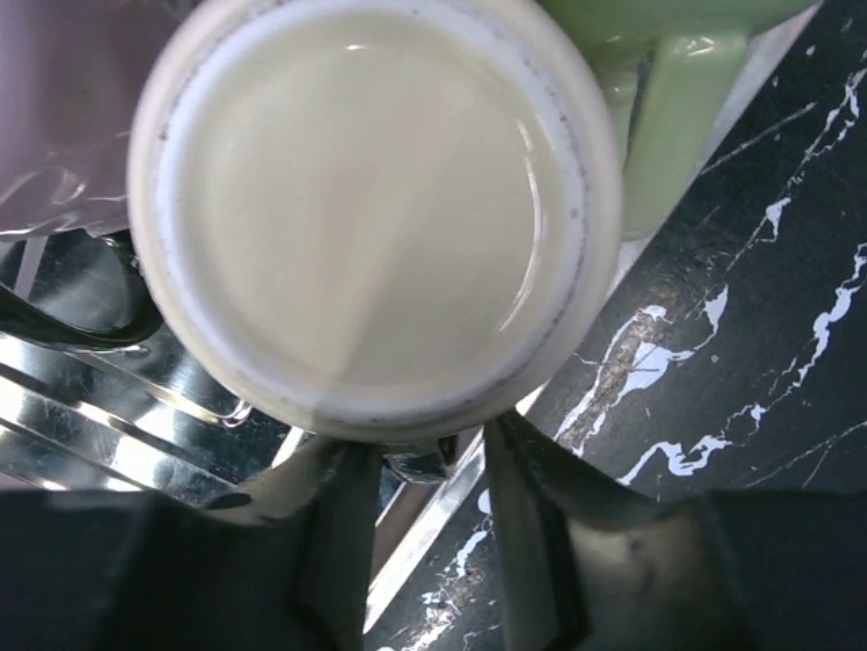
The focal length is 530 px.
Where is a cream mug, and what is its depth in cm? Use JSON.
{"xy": [365, 204], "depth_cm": 8.4}
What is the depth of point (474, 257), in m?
0.085
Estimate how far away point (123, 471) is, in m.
0.208
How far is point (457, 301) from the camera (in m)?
0.088
